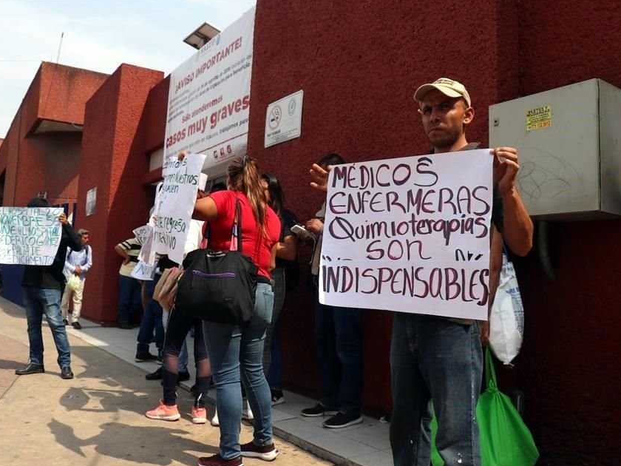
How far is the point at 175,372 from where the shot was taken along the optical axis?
171 inches

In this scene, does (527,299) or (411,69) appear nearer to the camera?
(527,299)

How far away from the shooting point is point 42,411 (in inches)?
182

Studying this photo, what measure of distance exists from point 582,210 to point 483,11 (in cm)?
155

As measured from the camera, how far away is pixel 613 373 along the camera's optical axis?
3.05 meters

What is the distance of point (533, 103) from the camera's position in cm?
324

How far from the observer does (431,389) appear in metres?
2.18

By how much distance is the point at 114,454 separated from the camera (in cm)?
369

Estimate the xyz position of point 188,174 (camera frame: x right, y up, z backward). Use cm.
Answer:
(-77, 37, -364)

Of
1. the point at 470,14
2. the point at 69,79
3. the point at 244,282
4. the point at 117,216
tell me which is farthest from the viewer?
the point at 69,79

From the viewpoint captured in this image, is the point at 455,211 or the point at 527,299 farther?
the point at 527,299

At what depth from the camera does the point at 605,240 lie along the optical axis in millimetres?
3144

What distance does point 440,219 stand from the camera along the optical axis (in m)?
2.35

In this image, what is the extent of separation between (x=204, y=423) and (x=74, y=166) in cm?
1513

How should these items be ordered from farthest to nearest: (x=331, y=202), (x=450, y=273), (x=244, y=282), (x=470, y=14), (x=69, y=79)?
(x=69, y=79)
(x=470, y=14)
(x=244, y=282)
(x=331, y=202)
(x=450, y=273)

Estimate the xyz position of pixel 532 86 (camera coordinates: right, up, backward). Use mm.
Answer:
(1405, 923, -3627)

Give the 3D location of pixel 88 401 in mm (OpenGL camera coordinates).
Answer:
(-1941, -1469, -5014)

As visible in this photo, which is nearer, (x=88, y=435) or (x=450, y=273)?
(x=450, y=273)

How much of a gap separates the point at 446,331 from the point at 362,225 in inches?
26.5

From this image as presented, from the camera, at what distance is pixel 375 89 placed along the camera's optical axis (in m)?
4.63

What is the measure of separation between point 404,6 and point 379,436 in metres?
3.18

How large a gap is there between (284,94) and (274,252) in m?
2.33

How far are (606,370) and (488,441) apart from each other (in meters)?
0.80
